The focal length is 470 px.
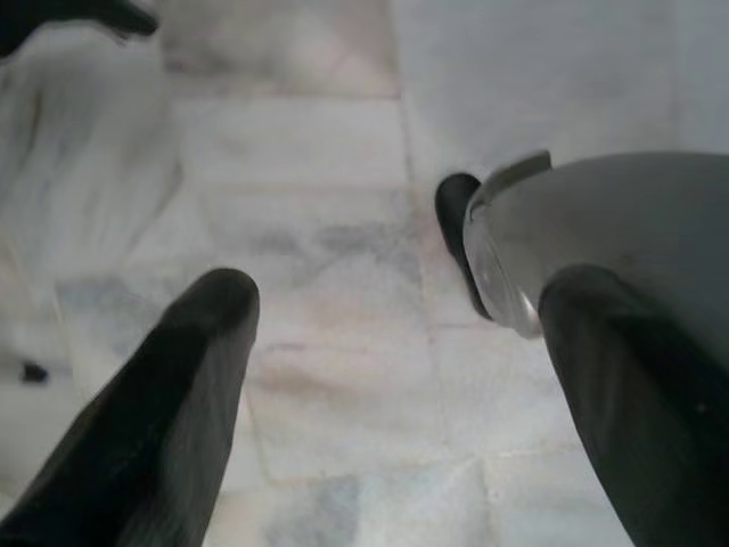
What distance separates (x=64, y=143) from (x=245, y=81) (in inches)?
10.88

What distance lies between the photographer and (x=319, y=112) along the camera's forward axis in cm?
57.5

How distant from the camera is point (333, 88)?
56.8cm

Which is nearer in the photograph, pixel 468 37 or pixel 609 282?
pixel 609 282

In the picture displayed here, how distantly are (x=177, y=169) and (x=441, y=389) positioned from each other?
45.7 centimetres

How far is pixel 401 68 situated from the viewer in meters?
0.556

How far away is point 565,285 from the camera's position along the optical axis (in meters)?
0.093

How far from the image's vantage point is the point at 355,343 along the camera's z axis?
622mm

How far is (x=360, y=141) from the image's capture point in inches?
22.64

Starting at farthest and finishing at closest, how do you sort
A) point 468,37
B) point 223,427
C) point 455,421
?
point 455,421 → point 468,37 → point 223,427

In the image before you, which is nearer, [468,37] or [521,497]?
[468,37]

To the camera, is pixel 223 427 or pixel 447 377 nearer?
pixel 223 427

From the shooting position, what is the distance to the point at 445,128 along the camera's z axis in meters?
0.562

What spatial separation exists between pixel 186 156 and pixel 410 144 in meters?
0.291

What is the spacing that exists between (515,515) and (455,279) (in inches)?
13.44

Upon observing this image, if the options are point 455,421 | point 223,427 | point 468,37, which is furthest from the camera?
point 455,421

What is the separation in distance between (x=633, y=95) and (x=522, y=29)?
0.500ft

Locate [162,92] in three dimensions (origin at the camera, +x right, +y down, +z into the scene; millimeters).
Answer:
(-267, -238, 589)

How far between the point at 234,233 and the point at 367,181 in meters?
0.192

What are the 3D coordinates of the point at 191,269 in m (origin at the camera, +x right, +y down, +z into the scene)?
(-0.242, -0.009, 0.628)

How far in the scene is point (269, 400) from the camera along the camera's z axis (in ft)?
2.119

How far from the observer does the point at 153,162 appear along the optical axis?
1.980ft

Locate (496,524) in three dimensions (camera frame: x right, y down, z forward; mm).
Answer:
(178, 347, 637)
